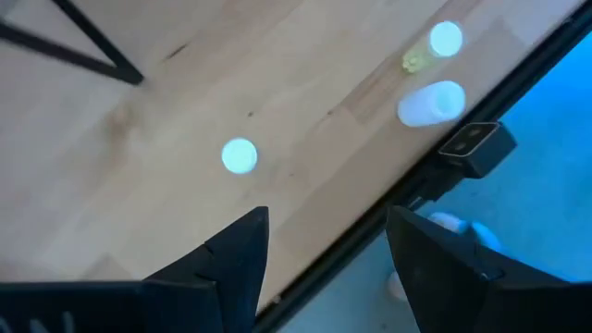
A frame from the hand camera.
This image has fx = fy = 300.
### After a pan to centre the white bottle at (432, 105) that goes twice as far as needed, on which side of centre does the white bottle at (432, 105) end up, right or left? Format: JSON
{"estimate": "left"}

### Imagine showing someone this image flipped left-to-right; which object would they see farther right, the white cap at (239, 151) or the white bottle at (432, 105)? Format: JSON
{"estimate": "the white cap"}

